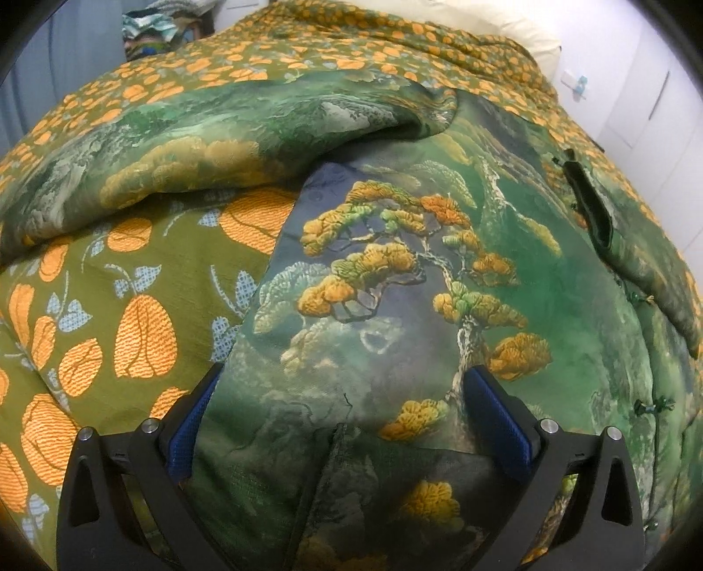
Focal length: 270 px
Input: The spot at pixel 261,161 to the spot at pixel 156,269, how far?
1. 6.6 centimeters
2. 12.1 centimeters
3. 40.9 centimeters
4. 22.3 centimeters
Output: 1.
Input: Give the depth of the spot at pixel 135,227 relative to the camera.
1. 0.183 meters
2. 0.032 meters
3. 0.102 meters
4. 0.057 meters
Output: 3.
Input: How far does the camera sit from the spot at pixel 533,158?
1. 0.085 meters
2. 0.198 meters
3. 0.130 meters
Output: 2.
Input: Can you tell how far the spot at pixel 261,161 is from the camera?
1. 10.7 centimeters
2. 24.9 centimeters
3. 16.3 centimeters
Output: 1.
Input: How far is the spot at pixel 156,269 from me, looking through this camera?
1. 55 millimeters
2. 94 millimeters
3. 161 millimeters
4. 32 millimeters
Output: 2.
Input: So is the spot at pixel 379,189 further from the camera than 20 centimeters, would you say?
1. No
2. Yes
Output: 1.
